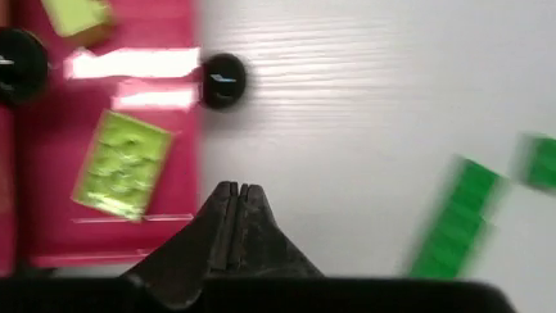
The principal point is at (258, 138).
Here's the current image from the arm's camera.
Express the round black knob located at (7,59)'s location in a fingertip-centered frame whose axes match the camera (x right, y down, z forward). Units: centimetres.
(-8.4, -4.5, 2.8)
